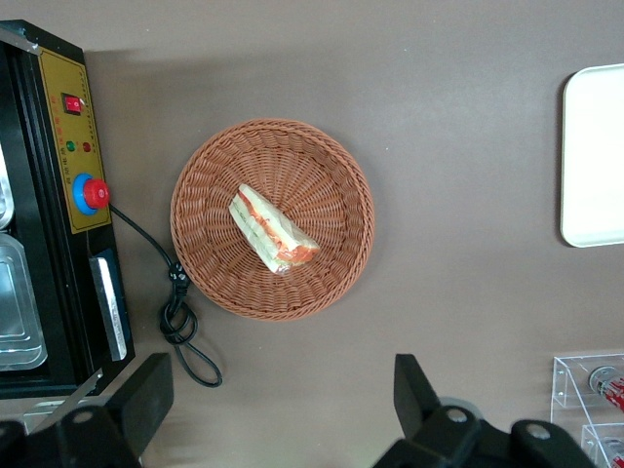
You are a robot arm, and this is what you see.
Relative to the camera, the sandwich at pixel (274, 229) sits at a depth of 492 millimetres.
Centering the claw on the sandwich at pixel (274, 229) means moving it 38 millimetres left and 9 millimetres up.
